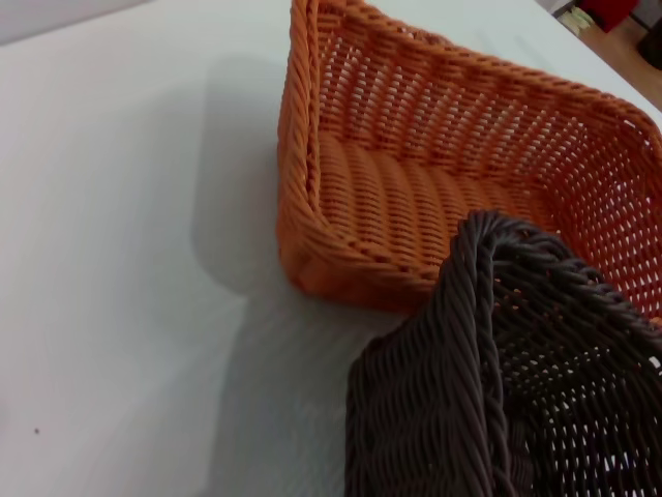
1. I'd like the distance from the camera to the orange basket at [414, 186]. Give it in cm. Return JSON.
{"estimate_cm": 45.2}
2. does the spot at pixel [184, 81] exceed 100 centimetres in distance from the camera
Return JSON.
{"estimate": false}
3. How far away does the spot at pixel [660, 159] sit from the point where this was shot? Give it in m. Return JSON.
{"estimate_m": 0.427}
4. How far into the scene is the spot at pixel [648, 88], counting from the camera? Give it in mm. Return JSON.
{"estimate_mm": 2841}
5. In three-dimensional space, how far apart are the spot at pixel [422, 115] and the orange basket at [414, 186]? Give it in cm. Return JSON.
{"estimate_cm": 5.0}
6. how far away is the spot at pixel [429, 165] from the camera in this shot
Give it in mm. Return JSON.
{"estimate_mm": 473}
